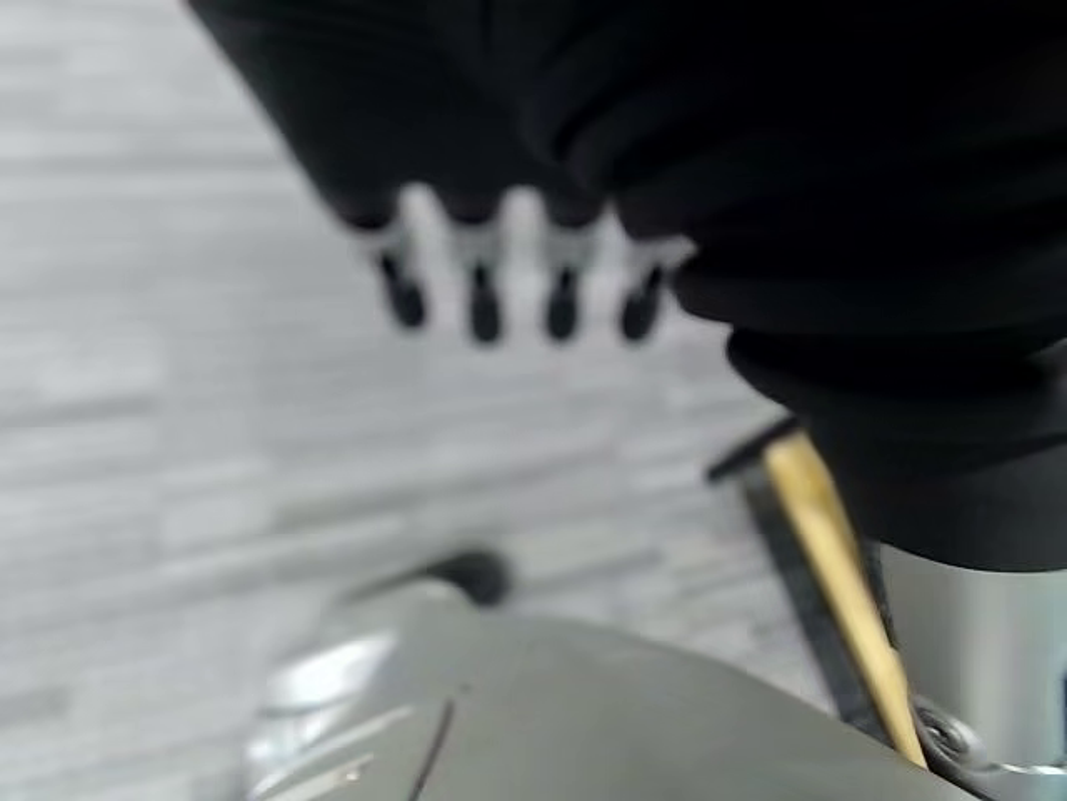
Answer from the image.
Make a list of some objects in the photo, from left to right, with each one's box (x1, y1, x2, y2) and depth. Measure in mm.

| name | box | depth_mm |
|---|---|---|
| black plastic part | [378, 254, 427, 329] | 161 |
| black plastic part | [423, 551, 512, 607] | 582 |
| black plastic part | [470, 265, 503, 344] | 177 |
| black plastic part | [545, 267, 580, 342] | 194 |
| black plastic part | [619, 267, 664, 342] | 200 |
| yellow wooden stick | [764, 436, 925, 768] | 595 |

